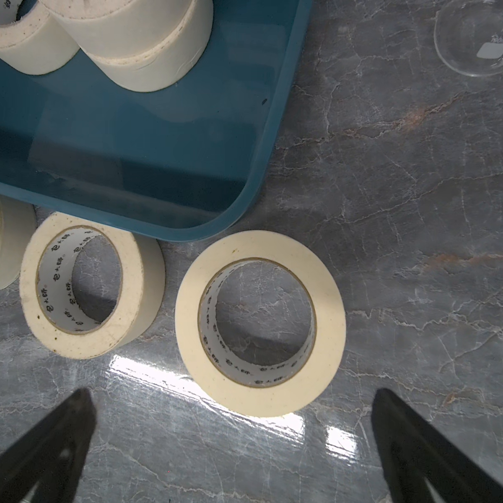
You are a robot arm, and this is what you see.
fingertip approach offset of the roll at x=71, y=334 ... 10.6 centimeters
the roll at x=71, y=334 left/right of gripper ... left
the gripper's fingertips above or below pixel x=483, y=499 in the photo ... above
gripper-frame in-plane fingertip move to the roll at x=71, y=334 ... left by 12.6 centimeters, down by 7.1 centimeters
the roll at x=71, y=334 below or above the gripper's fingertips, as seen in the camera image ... above
